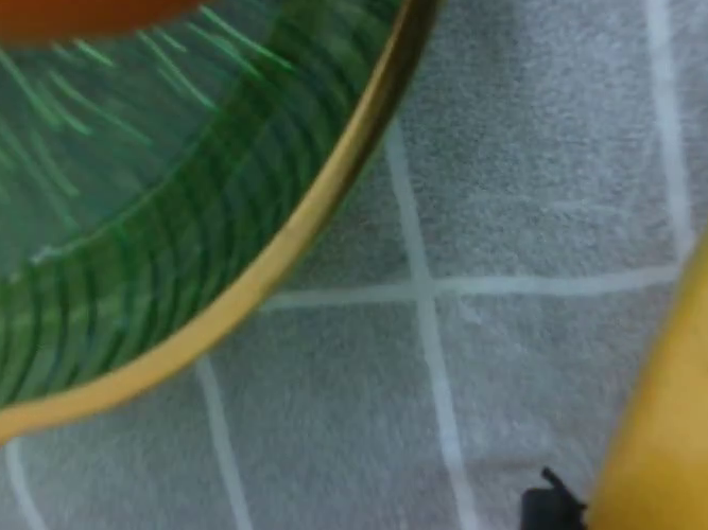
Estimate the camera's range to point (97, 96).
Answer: roughly 15.6cm
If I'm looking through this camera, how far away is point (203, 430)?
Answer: roughly 17.7cm
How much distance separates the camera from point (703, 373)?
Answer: roughly 11.4cm
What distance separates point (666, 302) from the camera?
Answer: roughly 13.6cm
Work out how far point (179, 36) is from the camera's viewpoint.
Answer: roughly 14.7cm
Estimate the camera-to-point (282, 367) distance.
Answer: roughly 16.6cm
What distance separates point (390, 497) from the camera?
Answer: roughly 16.7cm
